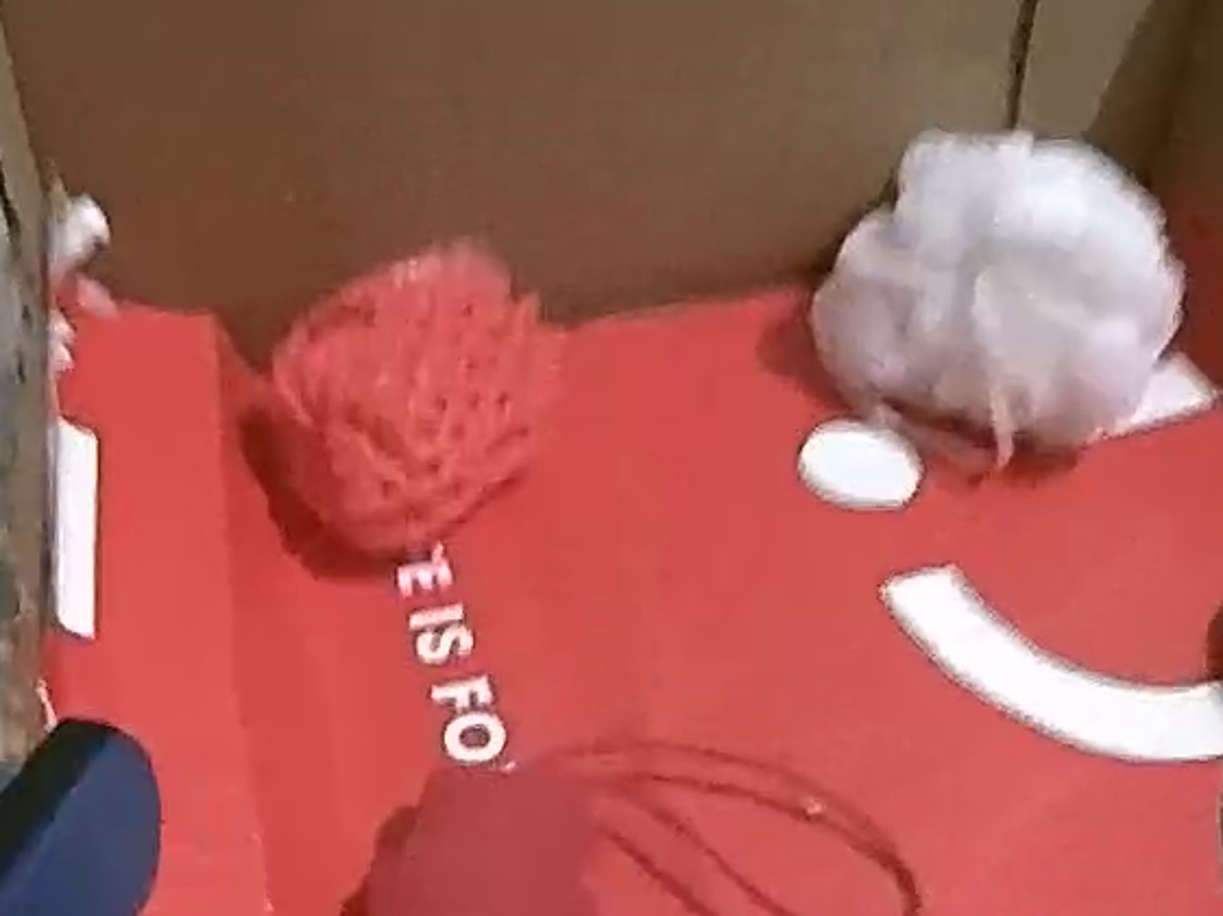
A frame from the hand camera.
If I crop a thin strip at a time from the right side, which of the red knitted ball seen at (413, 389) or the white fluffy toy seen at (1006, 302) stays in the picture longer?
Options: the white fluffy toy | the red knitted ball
the red knitted ball
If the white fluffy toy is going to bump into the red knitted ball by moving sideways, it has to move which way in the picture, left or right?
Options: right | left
left
